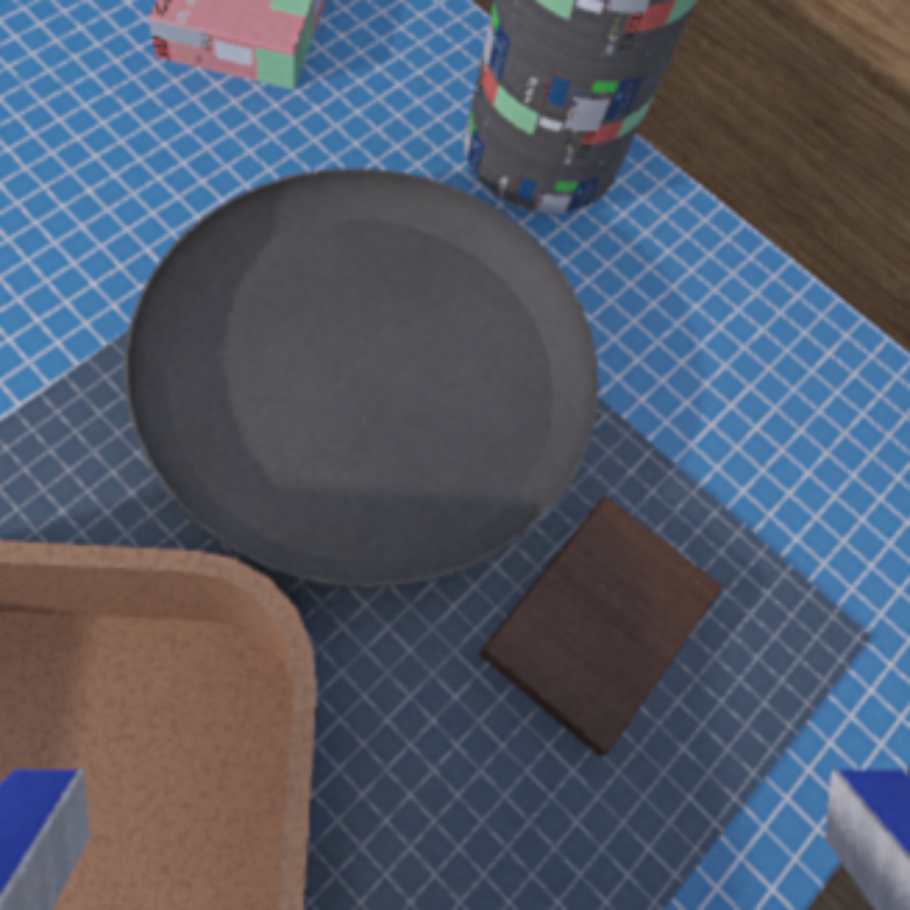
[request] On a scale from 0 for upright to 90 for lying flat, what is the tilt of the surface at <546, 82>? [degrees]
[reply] 0
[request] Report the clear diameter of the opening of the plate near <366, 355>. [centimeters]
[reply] 16.0
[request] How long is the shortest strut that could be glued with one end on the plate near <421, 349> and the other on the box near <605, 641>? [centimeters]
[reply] 1.3
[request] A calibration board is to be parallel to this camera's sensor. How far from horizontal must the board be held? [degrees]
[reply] 25
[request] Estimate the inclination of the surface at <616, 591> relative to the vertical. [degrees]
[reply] 90
